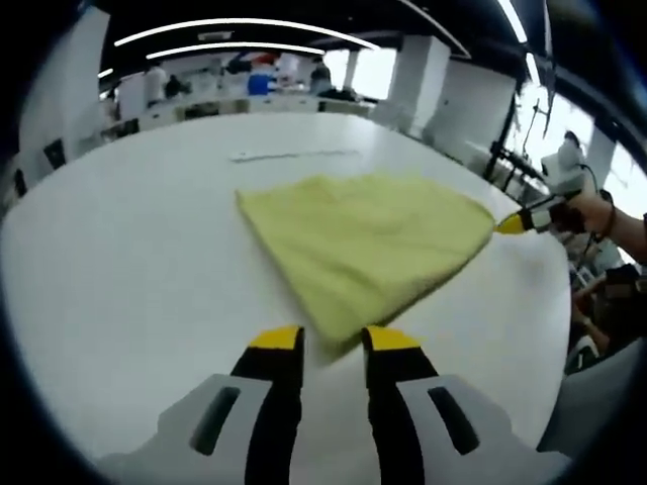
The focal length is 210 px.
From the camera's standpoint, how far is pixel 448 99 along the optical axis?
353.5 cm

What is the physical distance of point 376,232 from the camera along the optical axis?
0.225 metres

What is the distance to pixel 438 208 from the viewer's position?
0.304 m

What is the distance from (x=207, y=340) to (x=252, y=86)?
2.424 meters

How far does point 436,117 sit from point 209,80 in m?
4.435

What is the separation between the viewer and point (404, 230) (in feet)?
0.784

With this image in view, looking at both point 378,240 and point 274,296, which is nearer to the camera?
point 274,296

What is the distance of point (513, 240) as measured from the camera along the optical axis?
11.44 inches

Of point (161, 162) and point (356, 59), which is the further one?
point (356, 59)

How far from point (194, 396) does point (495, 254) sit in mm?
347

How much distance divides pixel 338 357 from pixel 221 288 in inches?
3.87

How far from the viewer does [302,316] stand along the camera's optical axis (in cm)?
14.3

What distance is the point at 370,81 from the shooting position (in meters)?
4.354

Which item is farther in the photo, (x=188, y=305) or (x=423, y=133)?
(x=423, y=133)

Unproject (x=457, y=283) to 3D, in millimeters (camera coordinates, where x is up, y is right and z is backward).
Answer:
(-47, 128, -189)

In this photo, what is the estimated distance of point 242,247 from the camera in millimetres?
183

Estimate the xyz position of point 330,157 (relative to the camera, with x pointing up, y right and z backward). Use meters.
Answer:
(0.160, -0.004, -0.406)
